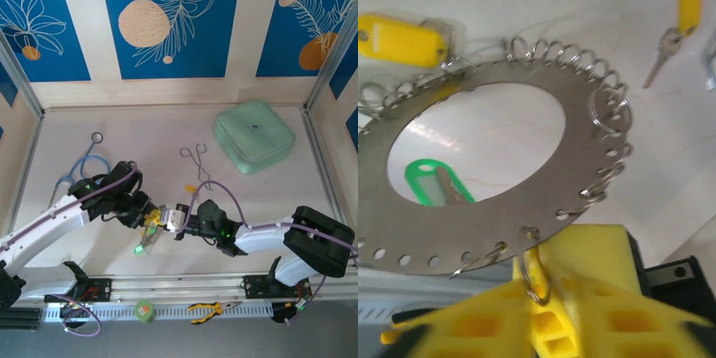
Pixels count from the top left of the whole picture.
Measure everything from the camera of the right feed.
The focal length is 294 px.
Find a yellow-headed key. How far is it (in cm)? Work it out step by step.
Position in the image: (394, 39)
Edge pixels: (394, 61), (402, 20)
Span in the image = √((402 - 394)² + (61 - 20)²) = 42 px
Physical span ≈ 2.2 cm
Distance = focal length × physical span / span in the image = 294 × 2.2 / 42 = 15.4 cm
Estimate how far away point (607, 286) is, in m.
0.080
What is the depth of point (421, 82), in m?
0.182
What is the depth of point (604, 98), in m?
0.139
